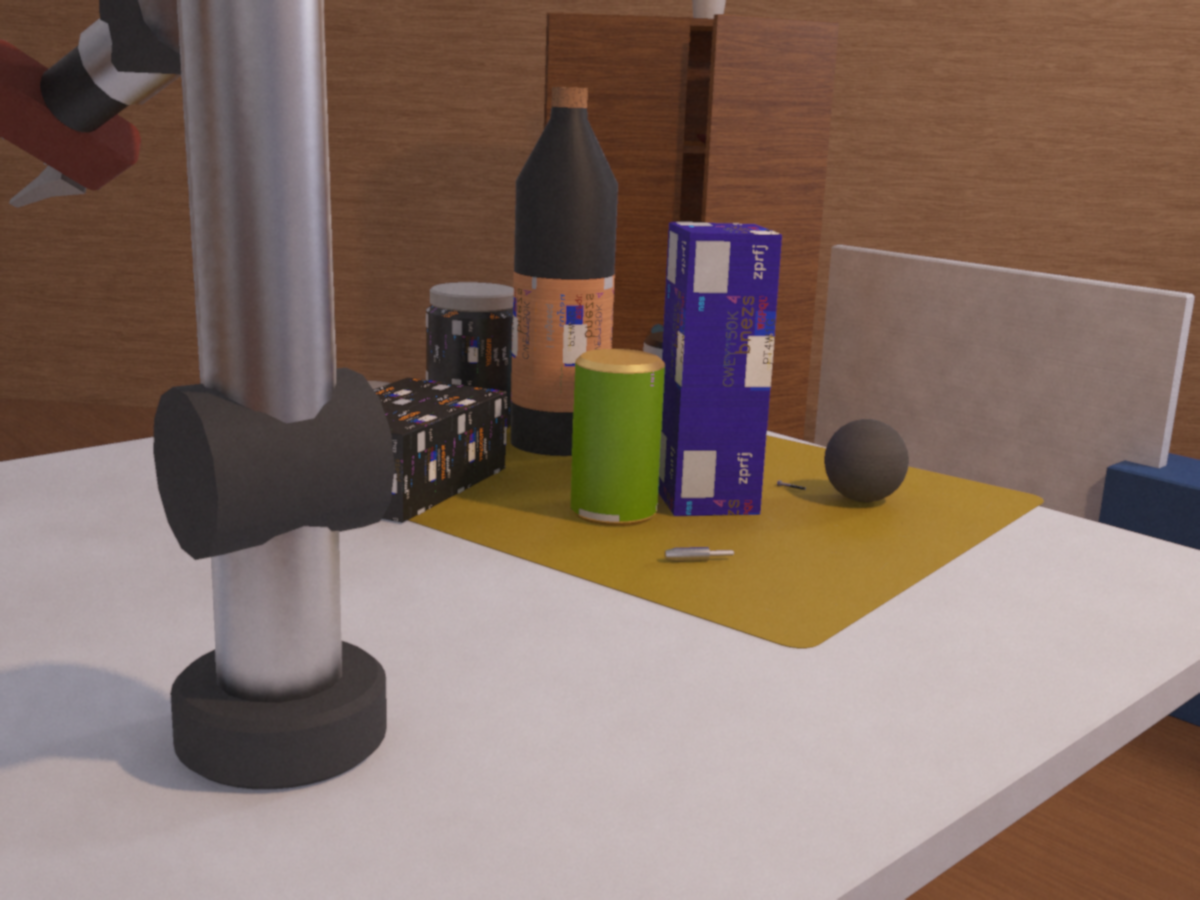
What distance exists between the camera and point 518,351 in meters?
1.114

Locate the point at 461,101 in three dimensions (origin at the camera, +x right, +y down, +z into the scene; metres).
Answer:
(-0.413, -1.040, 3.813)

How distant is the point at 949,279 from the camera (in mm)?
2597

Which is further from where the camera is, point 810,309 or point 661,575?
point 810,309

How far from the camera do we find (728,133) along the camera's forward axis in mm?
2350

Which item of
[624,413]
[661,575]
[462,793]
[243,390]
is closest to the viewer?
[243,390]

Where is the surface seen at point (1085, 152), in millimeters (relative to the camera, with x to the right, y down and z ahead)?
(1395, -855, 3669)

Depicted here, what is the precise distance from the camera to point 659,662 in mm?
729

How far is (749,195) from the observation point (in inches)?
94.74

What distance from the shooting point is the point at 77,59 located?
2.847 ft

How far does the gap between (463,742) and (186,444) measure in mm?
200

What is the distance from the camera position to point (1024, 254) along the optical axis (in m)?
3.763

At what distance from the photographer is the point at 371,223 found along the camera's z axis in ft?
12.928

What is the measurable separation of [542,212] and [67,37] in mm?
3395

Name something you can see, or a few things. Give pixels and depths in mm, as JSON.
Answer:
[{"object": "can", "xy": [616, 436], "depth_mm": 925}, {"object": "ball", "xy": [866, 460], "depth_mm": 990}]

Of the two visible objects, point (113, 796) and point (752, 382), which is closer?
point (113, 796)

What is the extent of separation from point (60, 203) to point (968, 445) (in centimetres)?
293.2

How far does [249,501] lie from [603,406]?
40.8 cm
